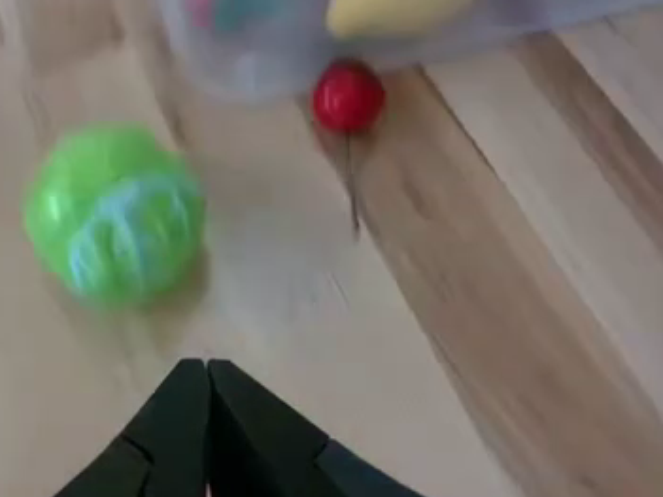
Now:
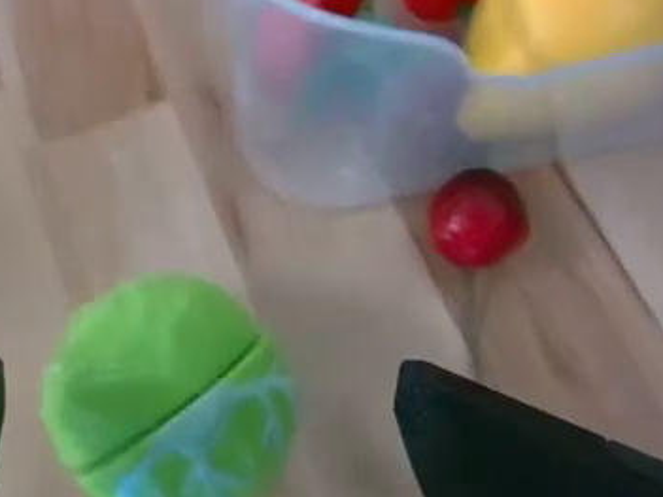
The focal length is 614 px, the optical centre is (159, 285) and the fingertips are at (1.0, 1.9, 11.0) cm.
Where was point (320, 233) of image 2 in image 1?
[239, 123]
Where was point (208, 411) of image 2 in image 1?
[131, 188]
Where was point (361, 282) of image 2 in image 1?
[270, 155]
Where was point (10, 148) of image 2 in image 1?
[11, 82]
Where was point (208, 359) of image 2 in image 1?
[132, 161]
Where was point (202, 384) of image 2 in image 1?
[126, 171]
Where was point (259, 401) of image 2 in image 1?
[174, 195]
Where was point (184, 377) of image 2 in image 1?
[114, 170]
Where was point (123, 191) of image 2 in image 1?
[94, 104]
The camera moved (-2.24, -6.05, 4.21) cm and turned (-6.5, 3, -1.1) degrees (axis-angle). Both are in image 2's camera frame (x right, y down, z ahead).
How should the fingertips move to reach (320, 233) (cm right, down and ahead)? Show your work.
In image 1: (239, 123)
Lens distortion: small
Without the rotation = (239, 123) rotated by (6.5, -3, 1.1) degrees = (213, 48)
Disparity in y = 48 - 233 = -185 px
Pixels from centre = 48 - 285 = -237 px
Depth = (focal length * move down - pixels from centre * move ahead) / disparity = (614 * (-6.05) - (-237) * 4.21) / (-185) = (-3714.7 - (-997.77)) / (-185) = -2716.93 / (-185) = 14.7 cm
Right of the camera = (x - centre x) * depth / focal length = (320 - 159) * 14.7 / 614 = 3.9 cm
Down from the camera = (y - centre y) * depth / focal length = (233 - 285) * 14.7 / 614 = -1.2 cm
From the fingertips = (right, down, depth) - fingertips = (3.9, -1.2, 14.7) - (1.0, 1.9, 11.0) = (2.9, -3.1, 3.7) cm
Between the fingers? no
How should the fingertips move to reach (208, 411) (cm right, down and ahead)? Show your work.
In image 1: (131, 188)
Lens distortion: small
Without the rotation = (131, 188) rotated by (6.5, -3, 1.1) degrees = (100, 114)
Disparity in y = 114 - 411 = -297 px
Pixels from centre = 114 - 285 = -171 px
Depth = (focal length * move down - pixels from centre * move ahead) / disparity = (614 * (-6.05) - (-171) * 4.21) / (-297) = (-3714.7 - (-719.91)) / (-297) = -2994.79 / (-297) = 10.1 cm
Right of the camera = (x - centre x) * depth / focal length = (208 - 159) * 10.1 / 614 = 0.8 cm
Down from the camera = (y - centre y) * depth / focal length = (411 - 285) * 10.1 / 614 = 2.1 cm
From the fingertips = (right, down, depth) - fingertips = (0.8, 2.1, 10.1) - (1.0, 1.9, 11.0) = (-0.2, 0.2, -0.9) cm
Between the fingers? yes
